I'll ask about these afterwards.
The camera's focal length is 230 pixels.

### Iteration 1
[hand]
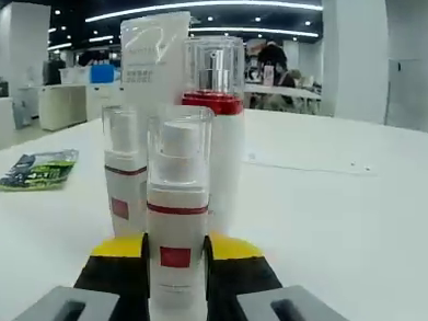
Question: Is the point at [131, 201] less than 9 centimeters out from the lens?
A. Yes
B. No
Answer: B.

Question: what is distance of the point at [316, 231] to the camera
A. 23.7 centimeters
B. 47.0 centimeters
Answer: A.


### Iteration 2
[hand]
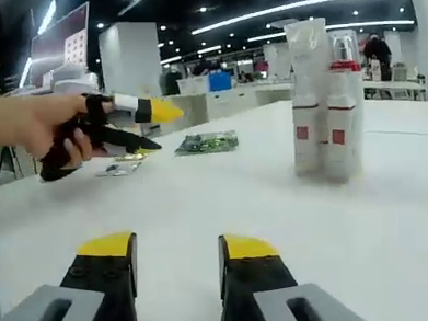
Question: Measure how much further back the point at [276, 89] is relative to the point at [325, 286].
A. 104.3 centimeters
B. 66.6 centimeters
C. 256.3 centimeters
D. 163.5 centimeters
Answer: C.

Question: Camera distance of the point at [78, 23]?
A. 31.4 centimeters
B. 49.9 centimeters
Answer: B.

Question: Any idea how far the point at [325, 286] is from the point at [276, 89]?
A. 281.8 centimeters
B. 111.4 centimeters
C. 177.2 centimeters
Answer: A.


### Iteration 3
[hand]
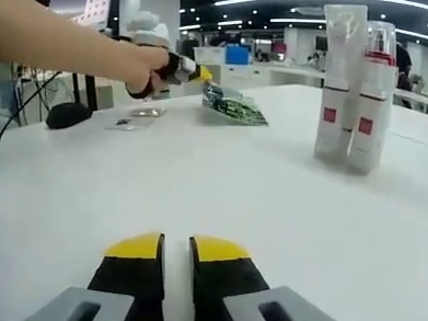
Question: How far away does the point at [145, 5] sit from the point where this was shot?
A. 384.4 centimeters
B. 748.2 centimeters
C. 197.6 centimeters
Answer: A.


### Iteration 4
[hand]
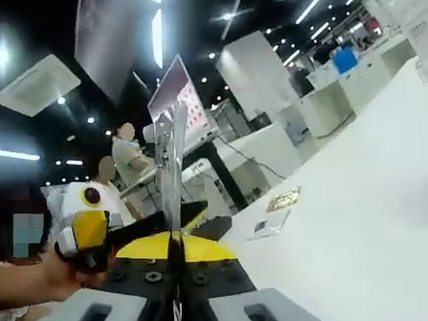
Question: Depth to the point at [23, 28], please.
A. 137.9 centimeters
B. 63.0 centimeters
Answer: A.

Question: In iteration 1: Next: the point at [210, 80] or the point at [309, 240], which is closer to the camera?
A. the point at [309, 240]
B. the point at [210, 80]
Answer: B.

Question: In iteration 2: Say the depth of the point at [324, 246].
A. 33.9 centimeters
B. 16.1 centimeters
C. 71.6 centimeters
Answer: B.

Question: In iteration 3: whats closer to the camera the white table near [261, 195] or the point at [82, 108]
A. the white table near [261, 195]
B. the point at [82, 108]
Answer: A.

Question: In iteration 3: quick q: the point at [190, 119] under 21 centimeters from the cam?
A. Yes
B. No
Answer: B.

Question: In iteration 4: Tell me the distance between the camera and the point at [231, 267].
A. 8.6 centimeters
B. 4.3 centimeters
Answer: A.

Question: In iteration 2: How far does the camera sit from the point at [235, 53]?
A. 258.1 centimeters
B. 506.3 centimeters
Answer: B.

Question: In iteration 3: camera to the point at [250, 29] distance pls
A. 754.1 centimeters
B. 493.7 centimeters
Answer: B.

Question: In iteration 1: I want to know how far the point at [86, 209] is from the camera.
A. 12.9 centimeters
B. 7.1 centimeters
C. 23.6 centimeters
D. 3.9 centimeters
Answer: C.

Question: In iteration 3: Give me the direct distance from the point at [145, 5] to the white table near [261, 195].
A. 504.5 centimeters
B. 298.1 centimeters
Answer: A.

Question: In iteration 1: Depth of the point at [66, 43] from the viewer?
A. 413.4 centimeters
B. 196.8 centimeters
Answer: A.

